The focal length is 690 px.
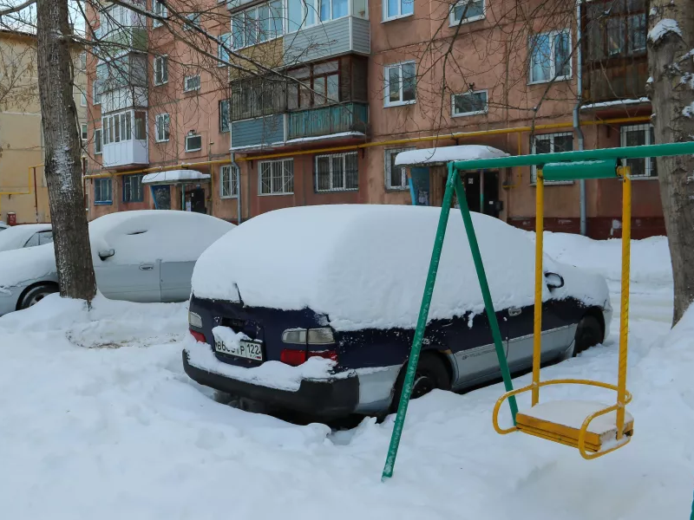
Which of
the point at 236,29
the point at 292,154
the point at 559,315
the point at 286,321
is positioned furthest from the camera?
the point at 292,154

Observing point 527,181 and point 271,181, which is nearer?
point 527,181

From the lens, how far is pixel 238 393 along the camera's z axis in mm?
4837

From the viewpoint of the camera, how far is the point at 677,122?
265 inches

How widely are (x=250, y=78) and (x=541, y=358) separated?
6345 mm

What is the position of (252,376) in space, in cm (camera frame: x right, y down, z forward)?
(-64, 79, 465)

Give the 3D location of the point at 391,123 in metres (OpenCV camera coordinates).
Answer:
(1.39, -4.27, 21.70)

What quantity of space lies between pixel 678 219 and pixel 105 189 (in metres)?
31.8

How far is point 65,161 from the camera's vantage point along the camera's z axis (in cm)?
871

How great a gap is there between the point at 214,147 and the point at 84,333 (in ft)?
67.9

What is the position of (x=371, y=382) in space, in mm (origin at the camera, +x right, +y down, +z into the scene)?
(162, 807, 4564)

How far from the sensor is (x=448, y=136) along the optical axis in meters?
20.1

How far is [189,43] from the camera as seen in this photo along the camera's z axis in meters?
9.07

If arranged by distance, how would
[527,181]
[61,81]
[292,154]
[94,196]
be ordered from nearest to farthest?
1. [61,81]
2. [527,181]
3. [292,154]
4. [94,196]

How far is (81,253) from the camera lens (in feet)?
28.6

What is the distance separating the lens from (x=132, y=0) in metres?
10.5

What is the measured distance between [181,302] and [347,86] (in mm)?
13893

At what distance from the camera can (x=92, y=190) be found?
35.2m

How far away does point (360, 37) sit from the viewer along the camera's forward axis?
71.9ft

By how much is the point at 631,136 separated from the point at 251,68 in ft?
35.2

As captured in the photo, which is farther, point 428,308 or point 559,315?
point 559,315

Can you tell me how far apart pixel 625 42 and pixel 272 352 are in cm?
1435
